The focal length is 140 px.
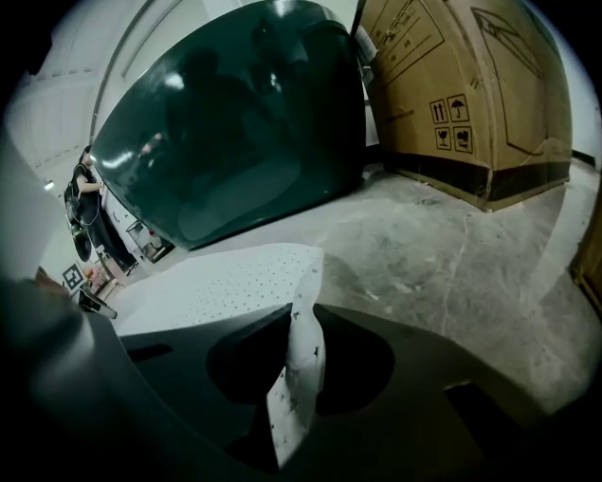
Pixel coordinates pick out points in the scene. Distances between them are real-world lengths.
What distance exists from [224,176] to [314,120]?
0.831 ft

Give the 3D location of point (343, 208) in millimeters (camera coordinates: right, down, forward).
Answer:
(103, -79, 332)

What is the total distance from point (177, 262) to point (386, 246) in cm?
67.5

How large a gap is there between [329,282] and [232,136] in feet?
1.164

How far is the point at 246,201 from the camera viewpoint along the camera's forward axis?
36.9cm

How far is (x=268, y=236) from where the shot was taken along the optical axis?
34.6 cm

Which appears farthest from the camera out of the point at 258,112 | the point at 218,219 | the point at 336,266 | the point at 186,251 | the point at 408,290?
the point at 186,251

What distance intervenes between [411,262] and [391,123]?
18.15 inches

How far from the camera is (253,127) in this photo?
255 mm

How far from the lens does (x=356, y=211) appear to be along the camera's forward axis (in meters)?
0.296

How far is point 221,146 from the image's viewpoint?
0.272 metres

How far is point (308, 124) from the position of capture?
0.855 feet

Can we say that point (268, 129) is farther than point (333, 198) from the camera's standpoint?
No

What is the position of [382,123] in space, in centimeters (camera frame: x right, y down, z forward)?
(28.6, -40.8, 37.2)

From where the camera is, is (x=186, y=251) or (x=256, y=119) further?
(x=186, y=251)

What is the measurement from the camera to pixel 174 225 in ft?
1.343

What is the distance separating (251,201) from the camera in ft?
1.213

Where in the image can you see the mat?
(297, 379)
